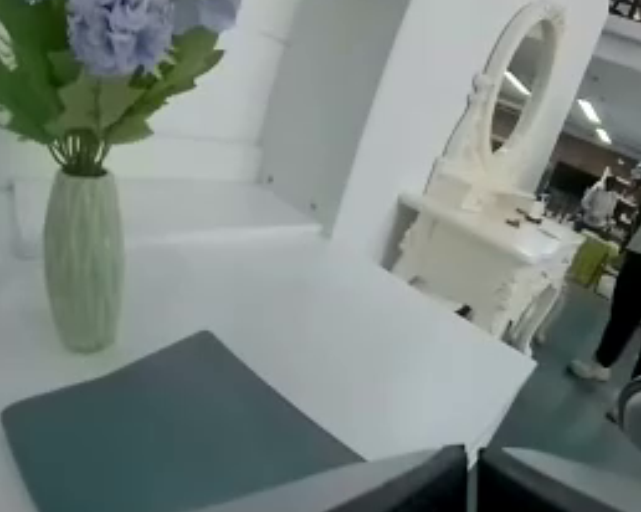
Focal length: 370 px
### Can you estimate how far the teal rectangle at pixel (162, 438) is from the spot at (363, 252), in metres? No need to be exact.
0.97 m

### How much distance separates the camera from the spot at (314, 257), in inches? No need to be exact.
21 in

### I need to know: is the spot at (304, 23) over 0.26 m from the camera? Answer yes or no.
Yes

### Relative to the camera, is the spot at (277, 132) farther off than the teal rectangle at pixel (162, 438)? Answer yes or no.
Yes

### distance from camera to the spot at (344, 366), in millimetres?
338 mm

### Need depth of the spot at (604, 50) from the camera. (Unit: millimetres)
2881 mm

